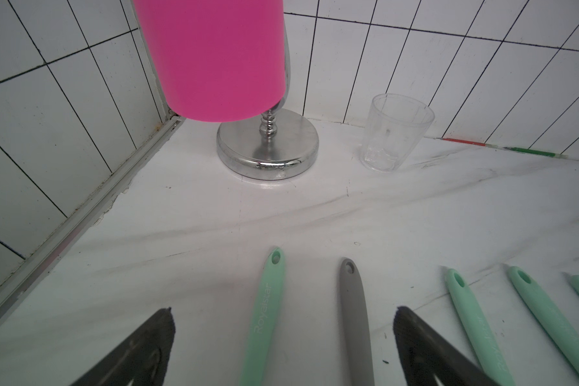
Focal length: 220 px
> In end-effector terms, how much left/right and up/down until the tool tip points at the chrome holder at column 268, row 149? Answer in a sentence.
The end effector points straight at the chrome holder after shifting 1.4 centimeters left and 0.9 centimeters up.
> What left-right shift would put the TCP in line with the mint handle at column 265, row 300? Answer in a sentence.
To be in line with the mint handle at column 265, row 300, the fingertips should slide 1.1 centimeters left.
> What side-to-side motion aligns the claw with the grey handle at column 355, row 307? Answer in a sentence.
The lateral offset of the grey handle at column 355, row 307 from the gripper fingertips is 5.9 centimeters right.
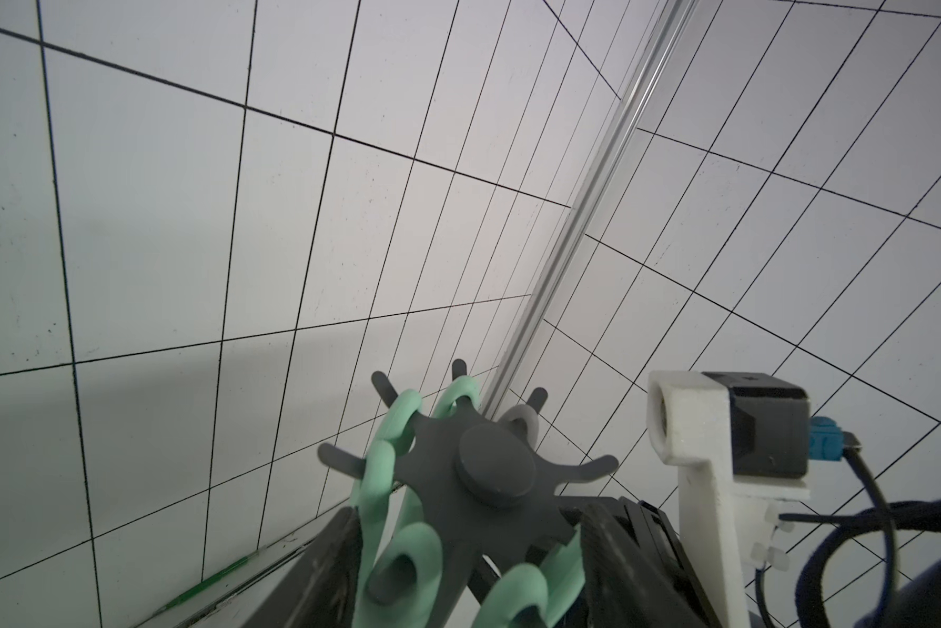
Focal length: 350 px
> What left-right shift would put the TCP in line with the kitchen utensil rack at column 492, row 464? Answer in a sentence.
To be in line with the kitchen utensil rack, the fingertips should slide 1.0 centimeters right.
